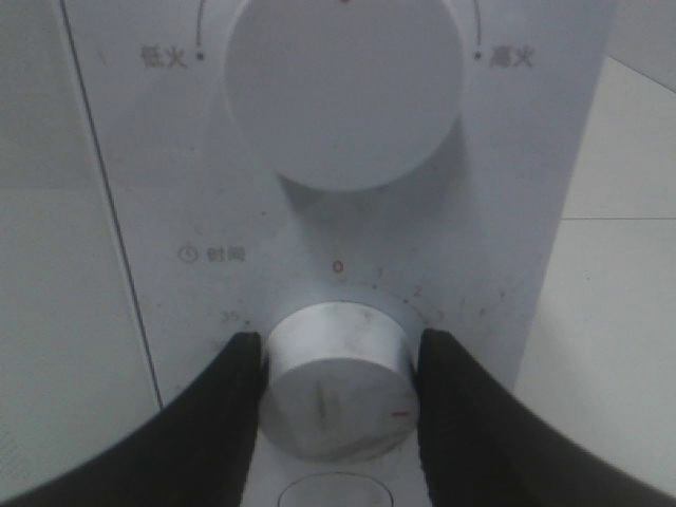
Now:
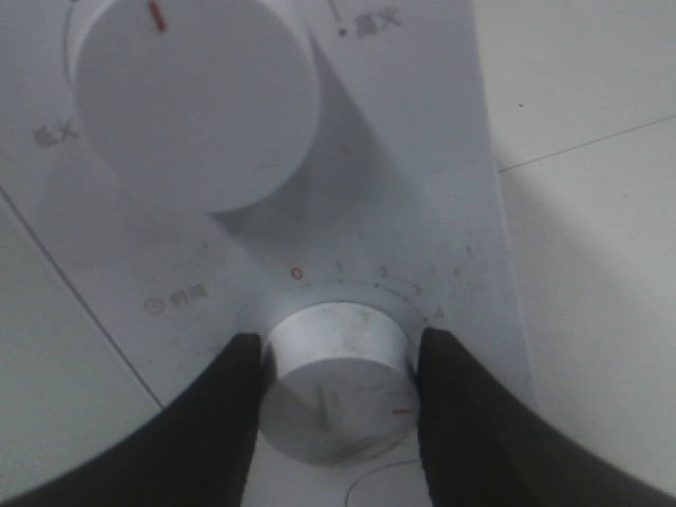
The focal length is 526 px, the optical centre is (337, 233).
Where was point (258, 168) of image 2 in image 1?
[370, 160]
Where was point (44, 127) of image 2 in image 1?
[159, 46]
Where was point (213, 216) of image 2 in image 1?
[284, 187]
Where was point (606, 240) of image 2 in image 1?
[566, 315]
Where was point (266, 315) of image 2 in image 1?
[292, 297]
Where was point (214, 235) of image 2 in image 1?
[277, 205]
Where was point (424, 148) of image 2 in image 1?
[504, 189]
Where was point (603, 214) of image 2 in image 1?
[568, 291]
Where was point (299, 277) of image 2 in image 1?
[338, 271]
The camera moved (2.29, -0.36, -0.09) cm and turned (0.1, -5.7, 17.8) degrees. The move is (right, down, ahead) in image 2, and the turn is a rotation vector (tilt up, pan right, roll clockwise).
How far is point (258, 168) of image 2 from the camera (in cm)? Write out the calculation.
In image 1: (370, 160)
Lens distortion: small
Corrected for the turn = (370, 160) rotated by (-0.1, 5.7, -17.8) degrees = (398, 146)
Parallax in x = 398 − 258 = 140 px
Pixels from centre = 398 − 337 = 61 px
Depth = (focal length × move right − pixels from centre × move ahead) / parallax = (526 × 2.29 − 61 × (-0.09)) / 140 = (1204.54 − (-5.49)) / 140 = 1210.03 / 140 = 8.6 cm
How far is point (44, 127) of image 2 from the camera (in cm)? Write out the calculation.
In image 1: (159, 46)
Lens distortion: small
Corrected for the turn = (159, 46) rotated by (-0.1, 5.7, -17.8) degrees = (169, 106)
Parallax in x = 169 − 44 = 125 px
Pixels from centre = 169 − 337 = -168 px
Depth = (focal length × move right − pixels from centre × move ahead) / parallax = (526 × 2.29 − (-168) × (-0.09)) / 125 = (1204.54 − 15.12) / 125 = 1189.42 / 125 = 9.5 cm
